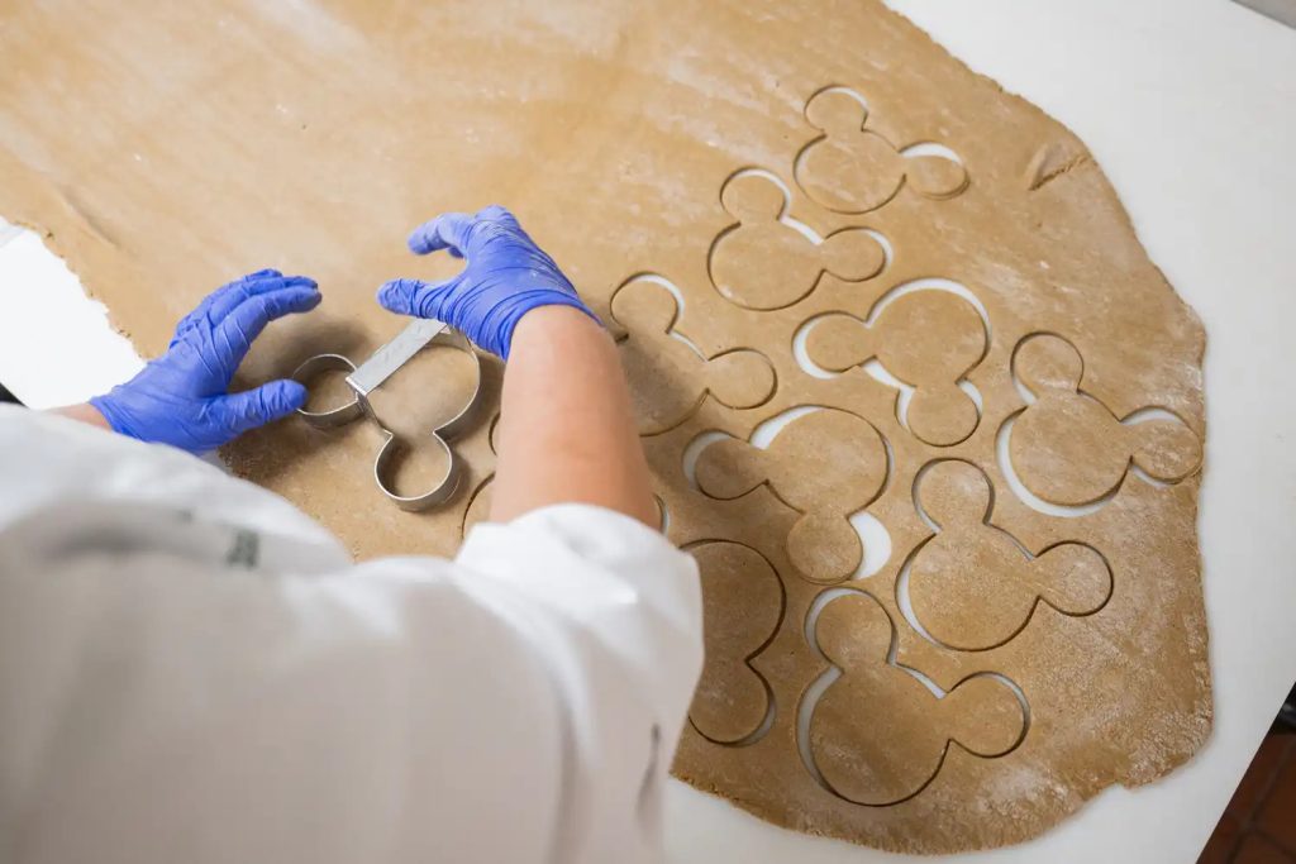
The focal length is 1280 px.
**Question:** Depth to the blue latex glove at (209,371), please.
**Answer:** The depth is 791 millimeters.

**Question:** Depth to the mickey-shaped cutout at (895,711), please.
**Answer:** The depth is 722 millimeters.

**Question:** Depth to the metal cookie cutter at (373,381), please.
**Answer:** The depth is 788 millimeters.

**Question:** Depth to the point at (647,309), please.
**Answer:** The depth is 833 millimeters.

**Question:** Depth to the cut dough outline at (899,667), please.
**Answer:** The depth is 734 millimeters.

